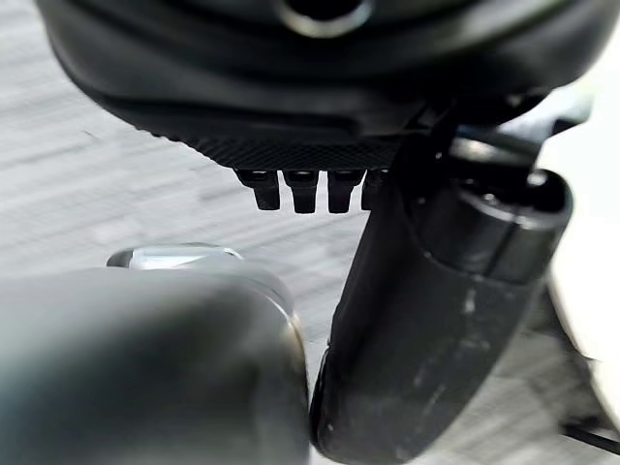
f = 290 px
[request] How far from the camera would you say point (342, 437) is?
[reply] I'd estimate 8.3 centimetres.
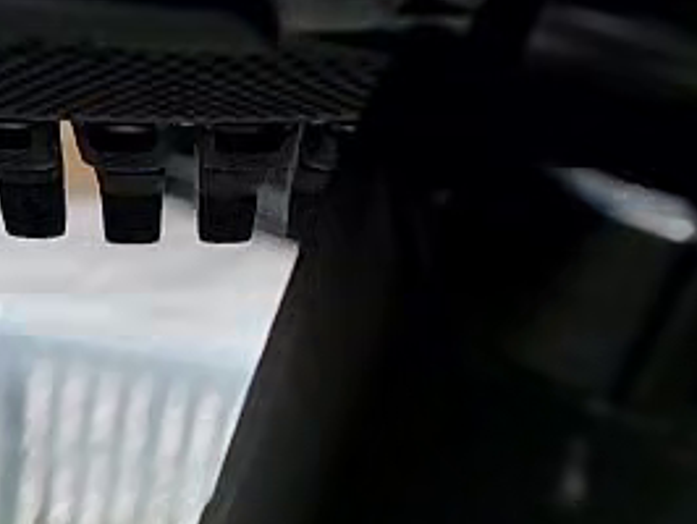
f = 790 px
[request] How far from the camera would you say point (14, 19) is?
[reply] I'd estimate 6.2 centimetres.
